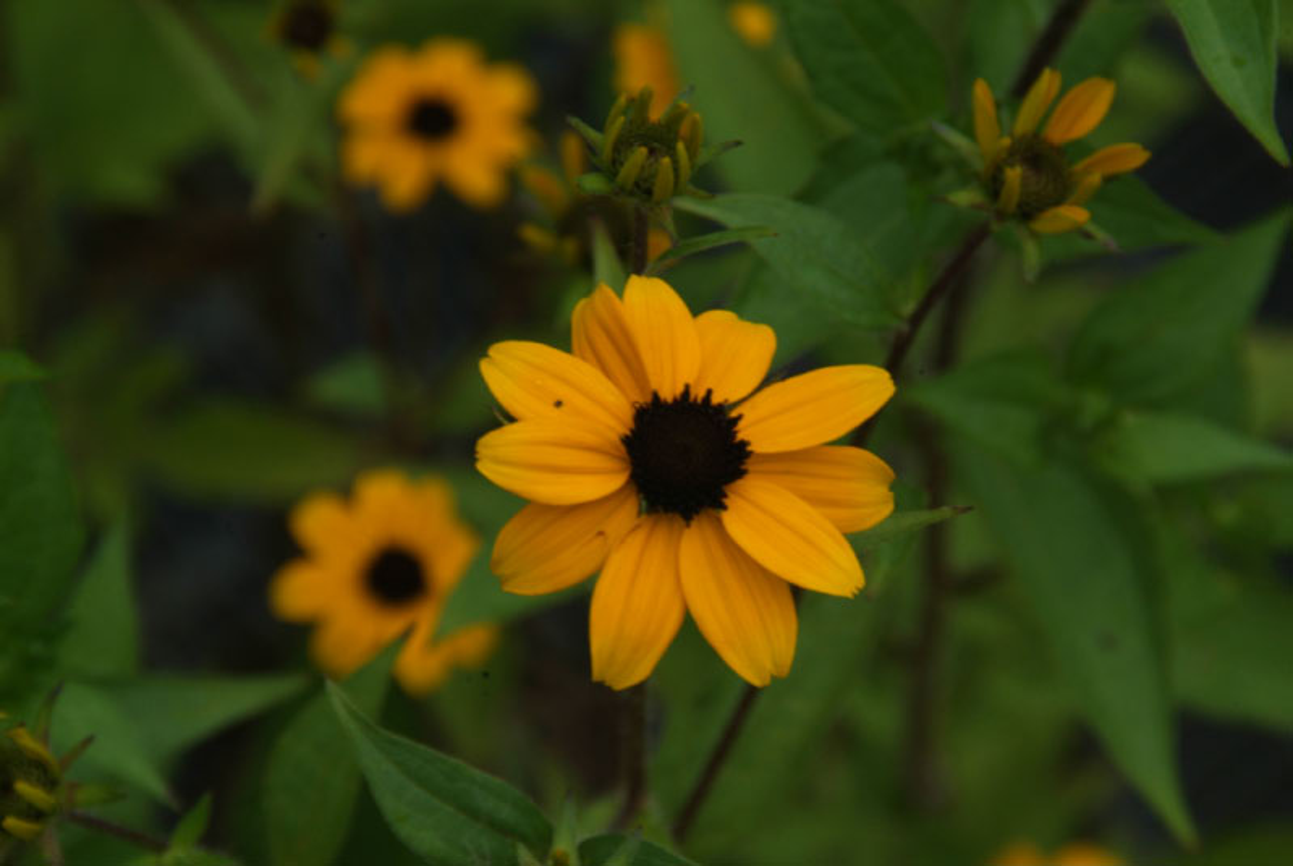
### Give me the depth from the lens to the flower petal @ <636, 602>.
Around 195 millimeters

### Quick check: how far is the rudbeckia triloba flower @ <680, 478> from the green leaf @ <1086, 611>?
Around 104 millimeters

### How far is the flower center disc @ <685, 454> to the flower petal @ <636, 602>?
Around 16 millimeters

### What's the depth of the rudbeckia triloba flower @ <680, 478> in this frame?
Around 200 millimeters

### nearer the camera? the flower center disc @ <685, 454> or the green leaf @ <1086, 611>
The flower center disc

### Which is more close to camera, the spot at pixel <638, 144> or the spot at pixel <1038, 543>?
The spot at pixel <638, 144>

